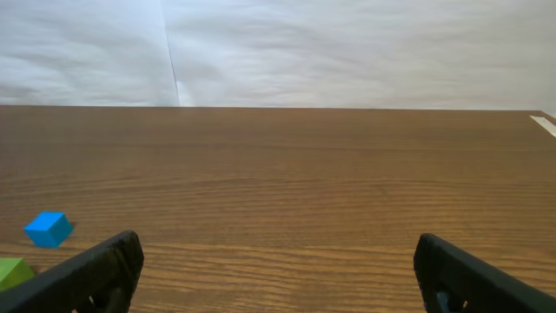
What distance lies between the blue cube at pixel (49, 229) and the tips of the gripper in metres? Format: JSON

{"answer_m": 0.317}

With 0.07 meters more along my pointing direction, would I still be short of the green cube at pixel (16, 272)? Format: JSON

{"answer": true}

In the wrist-mounted camera's frame, is an up or a down shift needed to point at the green cube at pixel (16, 272)? Format: JSON

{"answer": "down"}

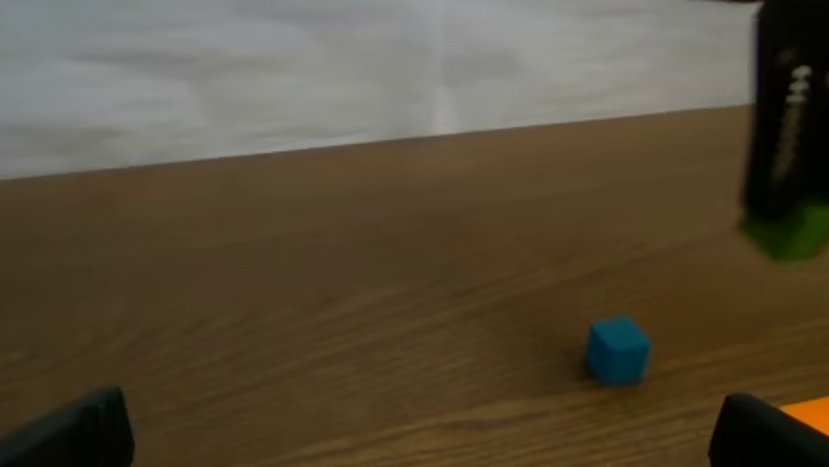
What distance lies between the blue cube at pixel (617, 348) and the tips of the gripper in metres? Format: JSON

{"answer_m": 0.279}

